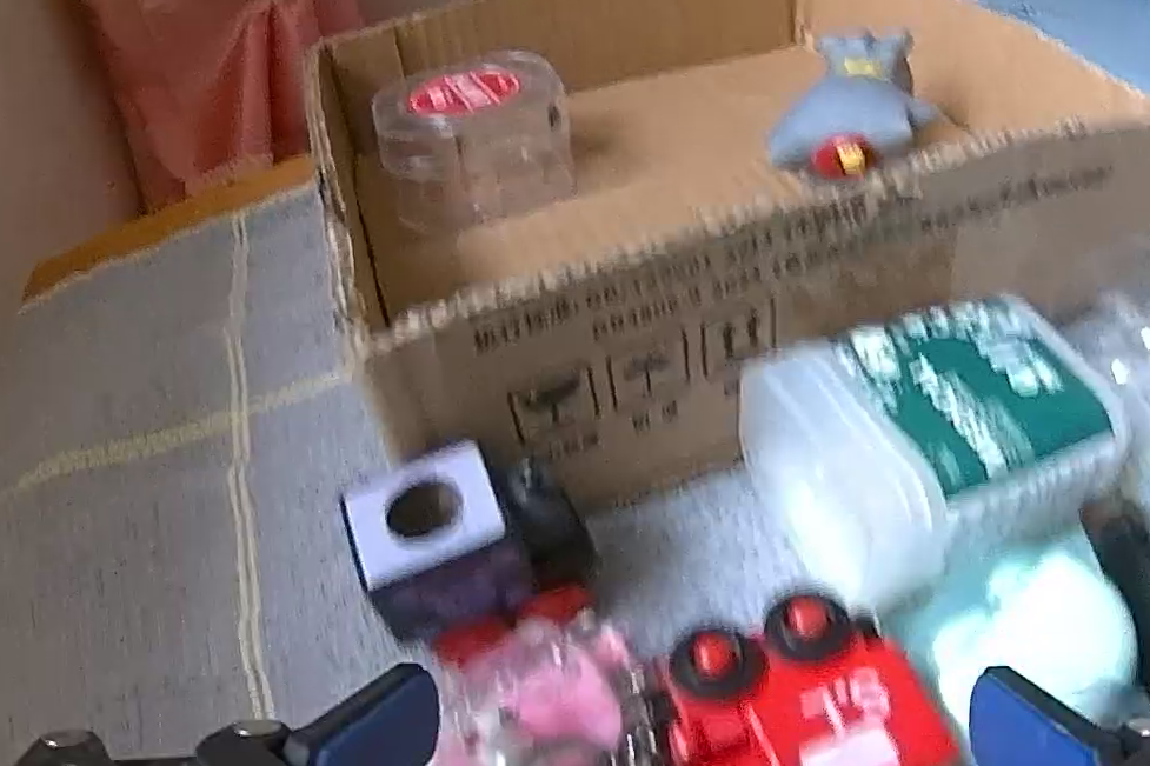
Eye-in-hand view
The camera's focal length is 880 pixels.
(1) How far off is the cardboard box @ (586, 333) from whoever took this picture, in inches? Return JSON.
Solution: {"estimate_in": 7}
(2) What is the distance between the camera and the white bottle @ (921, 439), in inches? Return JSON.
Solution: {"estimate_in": 8}
